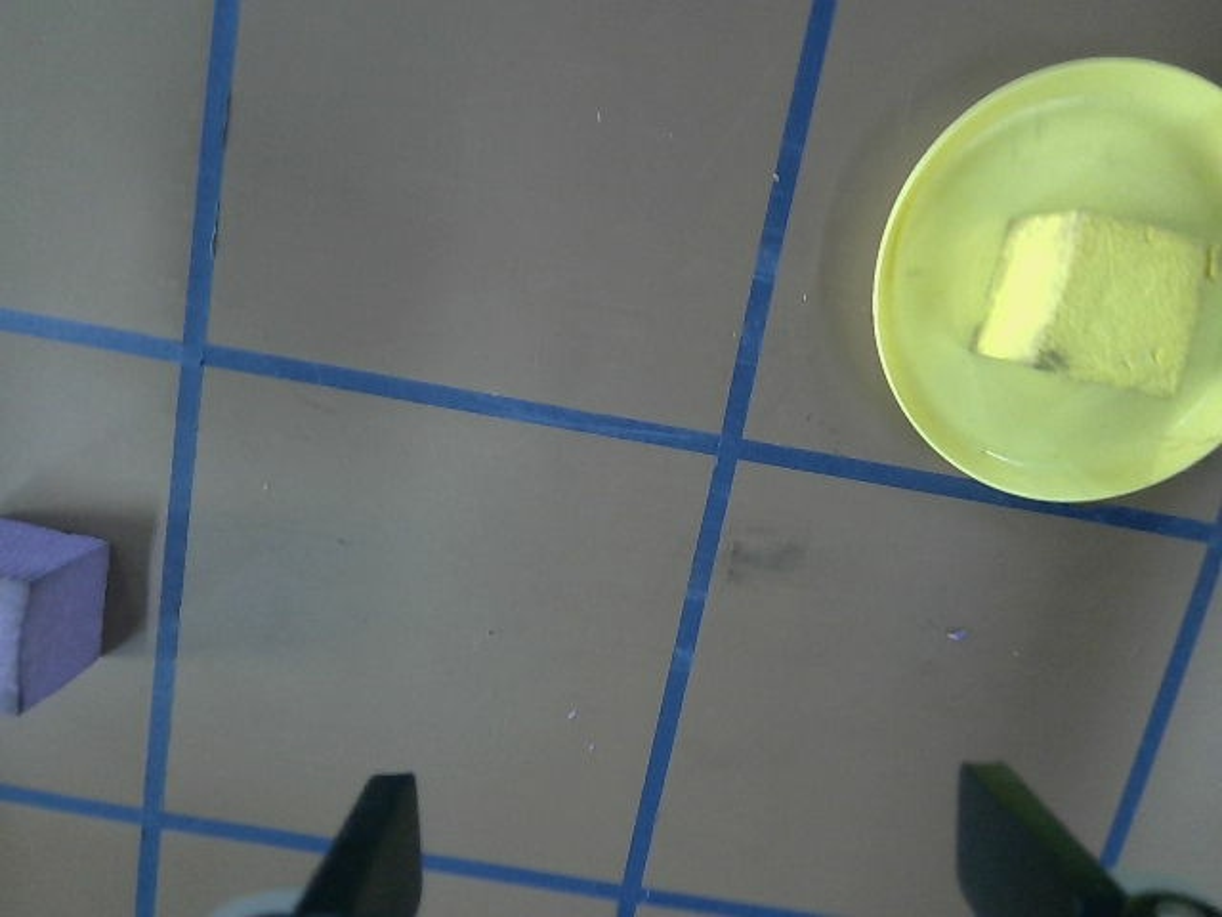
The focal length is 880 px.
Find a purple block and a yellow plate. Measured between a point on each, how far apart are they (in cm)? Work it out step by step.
Purple block: pixel (52, 572), depth ≈ 37.5 cm
Yellow plate: pixel (1110, 134), depth ≈ 37.6 cm
Gap across the image ≈ 48.8 cm
Depth gap = 37.6 - 37.5 = 0.1 cm
Straight-line distance = sqrt(gap across the image^2 + depth gap^2) = sqrt(48.8^2 + 0.1^2) = 48.8 cm
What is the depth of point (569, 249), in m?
0.388
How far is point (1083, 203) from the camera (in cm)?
38.2
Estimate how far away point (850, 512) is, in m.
0.415
